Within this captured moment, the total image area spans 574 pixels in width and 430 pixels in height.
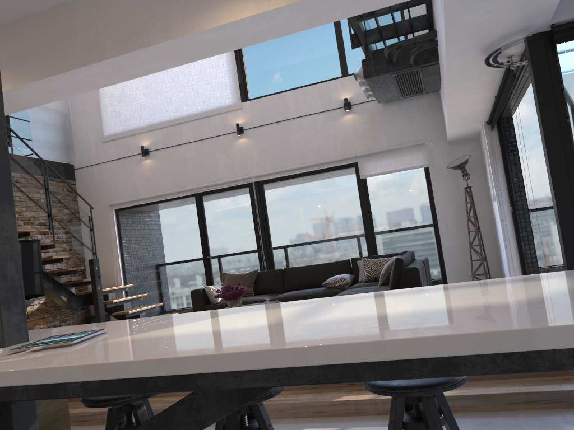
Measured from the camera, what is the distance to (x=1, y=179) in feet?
5.38

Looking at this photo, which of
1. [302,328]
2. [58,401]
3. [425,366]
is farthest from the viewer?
[58,401]

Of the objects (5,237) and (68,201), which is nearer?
(5,237)

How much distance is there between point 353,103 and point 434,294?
20.2 ft

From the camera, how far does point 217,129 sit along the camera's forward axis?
785 cm

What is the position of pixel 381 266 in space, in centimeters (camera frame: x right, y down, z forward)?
(117, 54, 616)

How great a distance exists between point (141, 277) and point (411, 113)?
502 cm

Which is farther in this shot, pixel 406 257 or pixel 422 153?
pixel 422 153

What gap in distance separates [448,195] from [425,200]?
1.03ft

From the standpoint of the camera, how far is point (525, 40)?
3.11 metres

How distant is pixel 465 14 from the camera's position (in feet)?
9.08

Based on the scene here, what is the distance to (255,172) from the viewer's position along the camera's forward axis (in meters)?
7.63

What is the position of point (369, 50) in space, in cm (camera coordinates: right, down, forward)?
(84, -175, 504)

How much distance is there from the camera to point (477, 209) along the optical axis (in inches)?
261

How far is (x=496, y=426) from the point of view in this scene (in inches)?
105

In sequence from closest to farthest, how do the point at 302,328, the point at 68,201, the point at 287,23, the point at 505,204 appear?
the point at 302,328
the point at 287,23
the point at 505,204
the point at 68,201

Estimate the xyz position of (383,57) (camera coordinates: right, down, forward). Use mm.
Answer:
(934, -1607, 4827)

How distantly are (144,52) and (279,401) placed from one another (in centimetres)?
241

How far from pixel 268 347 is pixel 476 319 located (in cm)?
38

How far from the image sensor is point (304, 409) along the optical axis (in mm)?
3247

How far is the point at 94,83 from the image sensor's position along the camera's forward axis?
341 centimetres

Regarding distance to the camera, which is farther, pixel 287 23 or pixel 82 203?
pixel 82 203

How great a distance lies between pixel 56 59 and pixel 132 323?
7.28 ft
